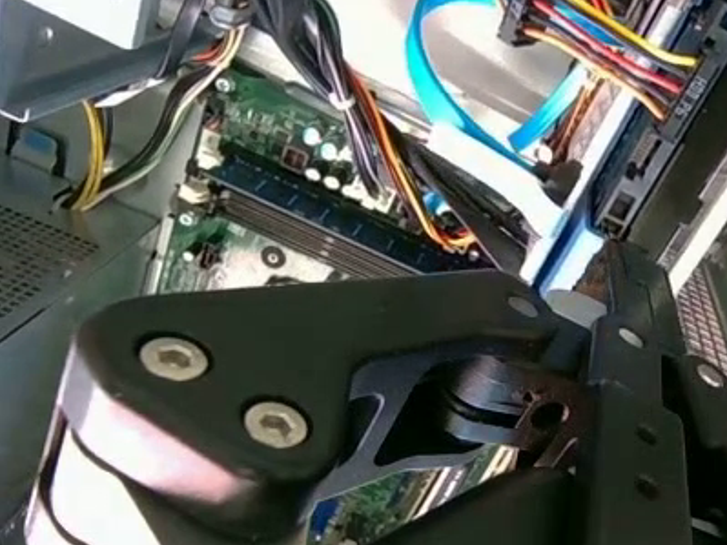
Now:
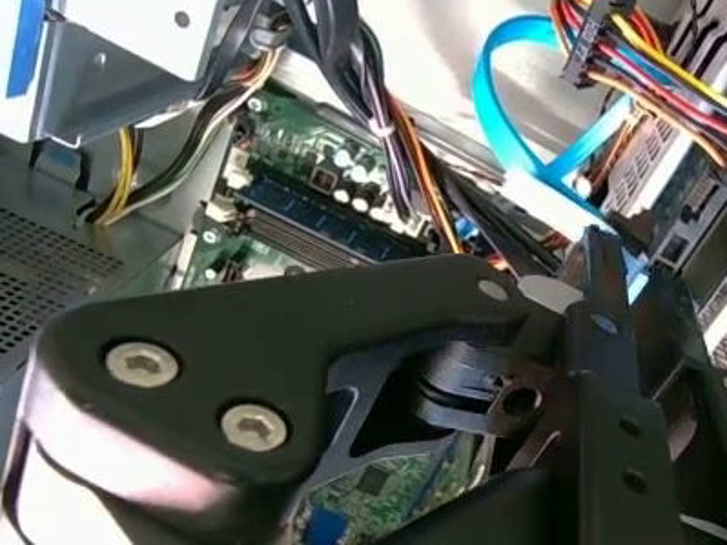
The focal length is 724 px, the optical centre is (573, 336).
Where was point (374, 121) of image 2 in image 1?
[334, 94]
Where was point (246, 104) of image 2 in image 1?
[214, 85]
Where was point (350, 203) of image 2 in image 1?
[322, 181]
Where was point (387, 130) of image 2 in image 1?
[347, 103]
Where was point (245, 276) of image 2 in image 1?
[224, 259]
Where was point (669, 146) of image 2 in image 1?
[612, 104]
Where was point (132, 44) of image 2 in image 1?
[72, 16]
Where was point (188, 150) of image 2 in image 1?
[160, 133]
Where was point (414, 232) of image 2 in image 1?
[384, 208]
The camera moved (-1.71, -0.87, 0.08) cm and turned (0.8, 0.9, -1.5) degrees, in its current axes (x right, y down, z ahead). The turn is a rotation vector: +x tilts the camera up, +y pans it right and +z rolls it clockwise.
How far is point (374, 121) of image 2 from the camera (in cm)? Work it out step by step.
Match in image 1: (334, 94)
Lens distortion: small
Corrected for the turn = (334, 94) rotated by (-0.8, -0.9, 1.5) degrees = (329, 98)
Shift in x = 329 − 374 = -45 px
Pixels from centre = 329 − 573 = -244 px
Depth = (focal length × move right − pixels from centre × move ahead) / shift = (724 × (-1.71) − (-244) × 0.08) / (-45) = (-1238.04 − (-19.52)) / (-45) = -1218.52 / (-45) = 27.1 cm
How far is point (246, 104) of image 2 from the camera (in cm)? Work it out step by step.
Match in image 1: (214, 85)
Lens distortion: small
Corrected for the turn = (214, 85) rotated by (-0.8, -0.9, 1.5) degrees = (208, 85)
Shift in x = 208 − 246 = -38 px
Pixels from centre = 208 − 573 = -365 px
Depth = (focal length × move right − pixels from centre × move ahead) / shift = (724 × (-1.71) − (-365) × 0.08) / (-38) = (-1238.04 − (-29.2)) / (-38) = -1208.84 / (-38) = 31.8 cm
